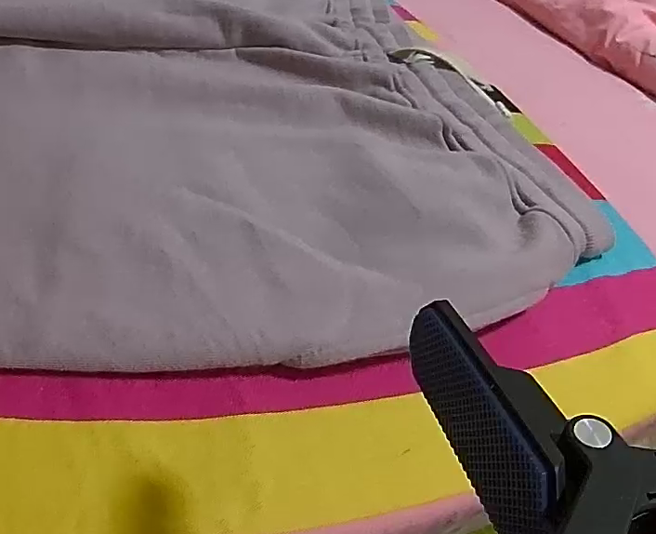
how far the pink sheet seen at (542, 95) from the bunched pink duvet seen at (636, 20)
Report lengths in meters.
Roughly 0.355 meters.
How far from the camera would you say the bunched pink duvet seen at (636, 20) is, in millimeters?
Looks like 825 millimeters.
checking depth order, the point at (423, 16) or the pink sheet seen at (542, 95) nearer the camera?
The pink sheet seen at (542, 95) is the nearer one.
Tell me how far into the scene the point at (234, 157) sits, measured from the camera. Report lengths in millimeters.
Close to 275 millimeters.
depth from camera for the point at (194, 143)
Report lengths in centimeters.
That's 27.6 centimeters.
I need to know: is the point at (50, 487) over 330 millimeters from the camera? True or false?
False.
